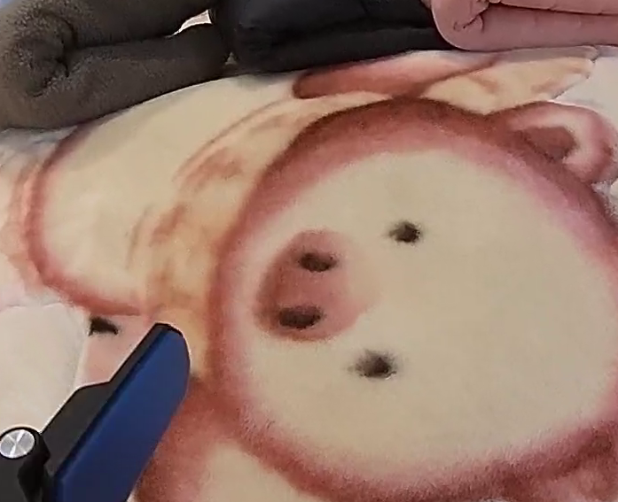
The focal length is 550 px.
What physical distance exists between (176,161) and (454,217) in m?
0.208

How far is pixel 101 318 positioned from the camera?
315mm

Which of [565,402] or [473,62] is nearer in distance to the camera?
[565,402]

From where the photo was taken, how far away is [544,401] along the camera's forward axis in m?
0.239

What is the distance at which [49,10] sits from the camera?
394mm

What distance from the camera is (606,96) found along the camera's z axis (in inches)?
14.48

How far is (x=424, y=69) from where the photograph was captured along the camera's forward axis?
0.426 metres

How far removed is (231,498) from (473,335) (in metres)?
0.146

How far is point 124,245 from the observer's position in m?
0.351

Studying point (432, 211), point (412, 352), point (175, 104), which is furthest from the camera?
point (175, 104)

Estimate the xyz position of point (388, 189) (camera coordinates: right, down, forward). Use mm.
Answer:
(51, -40, 346)

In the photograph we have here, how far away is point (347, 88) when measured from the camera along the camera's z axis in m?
0.423

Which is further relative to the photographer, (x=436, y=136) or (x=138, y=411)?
(x=436, y=136)

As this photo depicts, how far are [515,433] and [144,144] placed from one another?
0.339 m

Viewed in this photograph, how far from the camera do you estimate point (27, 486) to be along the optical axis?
2.83 inches

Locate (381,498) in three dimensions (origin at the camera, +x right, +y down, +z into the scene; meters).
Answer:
(0.028, 0.112, 0.227)

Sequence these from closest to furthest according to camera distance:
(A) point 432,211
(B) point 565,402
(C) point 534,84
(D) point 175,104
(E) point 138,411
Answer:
1. (E) point 138,411
2. (B) point 565,402
3. (A) point 432,211
4. (C) point 534,84
5. (D) point 175,104

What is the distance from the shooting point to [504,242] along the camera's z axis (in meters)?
0.304

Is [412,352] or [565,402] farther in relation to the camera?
[412,352]

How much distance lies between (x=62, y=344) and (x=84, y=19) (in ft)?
0.931

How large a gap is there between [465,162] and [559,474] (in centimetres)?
21.3

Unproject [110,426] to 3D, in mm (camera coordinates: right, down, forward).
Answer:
(-37, 32, 91)

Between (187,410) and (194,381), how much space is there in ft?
0.057
